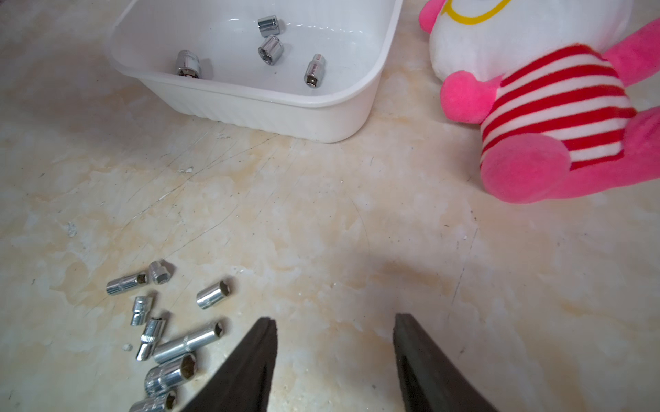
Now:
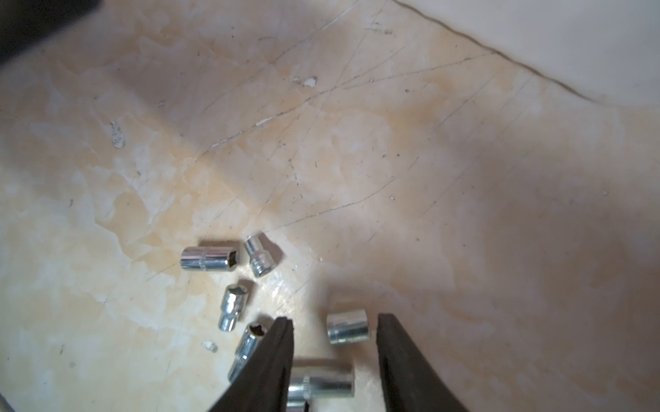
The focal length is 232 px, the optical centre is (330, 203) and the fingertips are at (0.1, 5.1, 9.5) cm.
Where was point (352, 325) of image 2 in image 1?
[215, 291]
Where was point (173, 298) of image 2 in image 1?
[101, 322]
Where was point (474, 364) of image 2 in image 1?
[294, 296]
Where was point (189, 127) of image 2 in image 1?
[119, 212]
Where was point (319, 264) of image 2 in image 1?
[198, 267]
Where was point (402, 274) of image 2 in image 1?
[247, 256]
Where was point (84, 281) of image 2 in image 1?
[35, 334]
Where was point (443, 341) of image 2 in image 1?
[274, 288]
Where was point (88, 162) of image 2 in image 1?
[49, 251]
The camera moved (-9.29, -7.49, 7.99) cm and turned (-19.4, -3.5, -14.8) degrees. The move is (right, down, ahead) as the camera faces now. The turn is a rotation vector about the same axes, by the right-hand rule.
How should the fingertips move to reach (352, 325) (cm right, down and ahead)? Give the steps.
Same point in image 1: (215, 291)
Lens distortion: small
With the camera's turn undone = (215, 291) rotated by (19.4, 3.5, 14.8) degrees = (229, 181)
Shift in y = 181 - 325 = -144 px
Pixels from centre = 181 - 203 = -22 px
Depth = (focal length * move down - pixels from centre * move ahead) / shift = (232 * (-7.49) - (-22) * 7.99) / (-144) = (-1737.68 - (-175.78)) / (-144) = -1561.9 / (-144) = 10.8 cm
Right of the camera ≈ 1.0 cm
Down from the camera ≈ 5.3 cm
Offset = (right, down, depth) - fingertips = (1.0, 5.3, 10.8) - (0.1, 5.1, 9.5) = (0.9, 0.2, 1.3) cm
Would closing now pinch that exact spot? maybe
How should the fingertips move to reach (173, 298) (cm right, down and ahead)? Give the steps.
Same point in image 1: (101, 322)
Lens distortion: small
With the camera's turn undone = (101, 322) rotated by (19.4, 3.5, 14.8) degrees = (130, 180)
Shift in y = 180 - 298 = -118 px
Pixels from centre = 180 - 203 = -23 px
Depth = (focal length * move down - pixels from centre * move ahead) / shift = (232 * (-7.49) - (-23) * 7.99) / (-118) = (-1737.68 - (-183.77)) / (-118) = -1553.91 / (-118) = 13.2 cm
Right of the camera ≈ -9.0 cm
Down from the camera ≈ 5.1 cm
Offset = (right, down, depth) - fingertips = (-9.0, 5.1, 13.2) - (0.1, 5.1, 9.5) = (-9.1, 0.0, 3.7) cm
Would closing now pinch that exact spot? no
